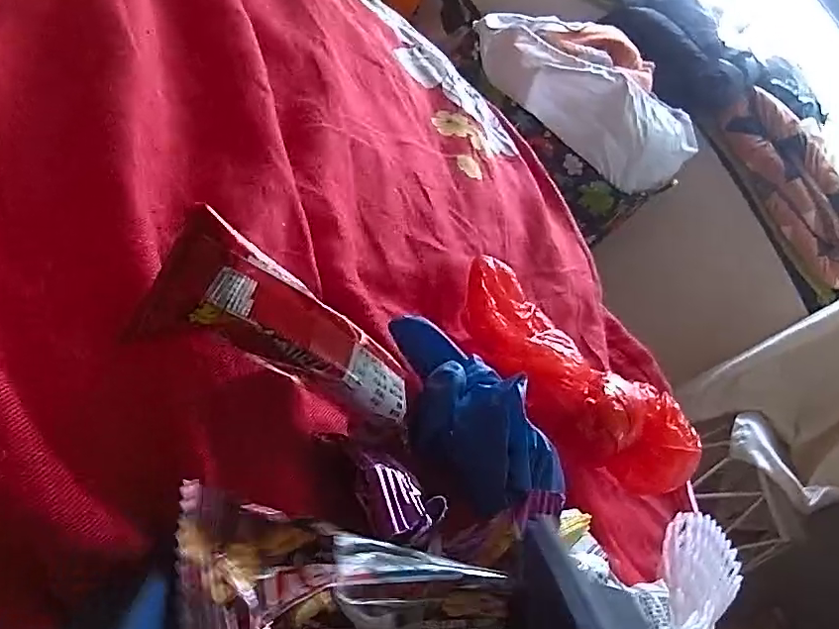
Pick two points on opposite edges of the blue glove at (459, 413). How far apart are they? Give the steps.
Physical size ≈ 3.3 cm
Endpoints: (411, 434), (525, 386)
Apparent size = √((525 - 411)² + (434 - 386)²) = 124 px
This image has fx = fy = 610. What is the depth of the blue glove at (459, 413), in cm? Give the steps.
Distance = focal length · physical size / apparent size = 610 · 3.3 / 124 = 16.2 cm
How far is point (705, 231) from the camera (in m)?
1.27
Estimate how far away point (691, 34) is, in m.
1.13
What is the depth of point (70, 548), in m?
0.09
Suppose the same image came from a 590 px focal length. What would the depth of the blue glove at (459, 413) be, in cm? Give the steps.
Distance = focal length · physical size / apparent size = 590 · 3.3 / 124 = 15.7 cm
